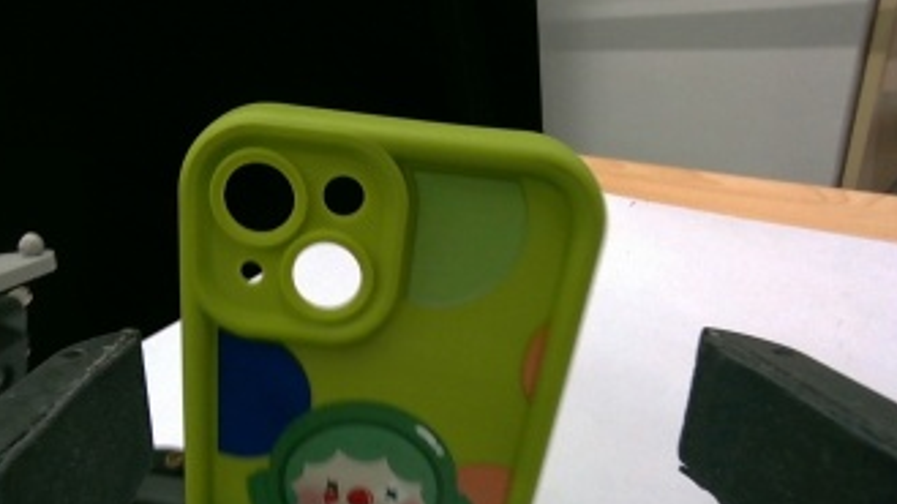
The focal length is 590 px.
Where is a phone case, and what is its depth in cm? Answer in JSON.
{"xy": [391, 238], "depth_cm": 10.5}
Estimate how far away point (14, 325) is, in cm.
15.6
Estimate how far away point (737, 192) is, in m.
0.447
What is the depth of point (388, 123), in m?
0.103
